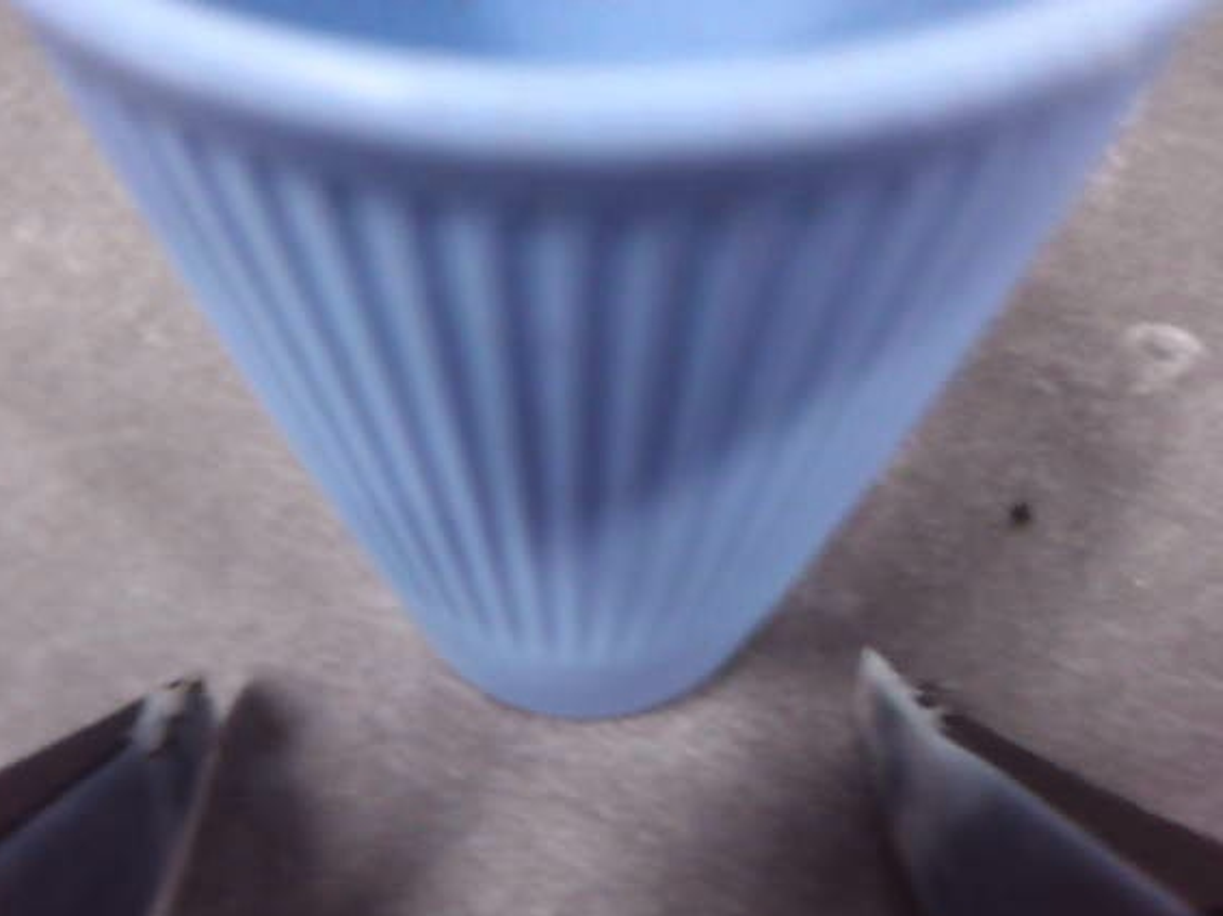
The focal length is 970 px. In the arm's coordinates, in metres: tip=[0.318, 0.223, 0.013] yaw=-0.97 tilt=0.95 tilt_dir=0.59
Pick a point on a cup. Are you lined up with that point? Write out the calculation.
Cup: pixel (596, 390)
Going straight down, the gripper lands at: (546, 704)
Error right in the image ≈ 0.001 m
Error up in the image ≈ -0.018 m (measured in the arm's xy plane; from this camera angle, the point appears above the landing spot)
Image right, in the arm's axes = (cos(yaw), sin(yaw)) = (cos(-0.97), sin(-0.97)) = (0.565, -0.825)
Image up, in the arm's axes = (-sin(yaw), cos(yaw)) = (0.825, 0.565)
Move = error right × image right + error up × image up = 0.001 × (0.565, -0.825) + (-0.018) × (0.825, 0.565) = (-0.014, -0.011) m
Target = tip + move = (0.318, 0.223) + (-0.014, -0.011) = (0.304, 0.212) m
Distance to move = √((-0.014)² + (-0.011)²) = 0.018 m
Lined up (within 0.02 m)? 0.018 < 0.02, so yes
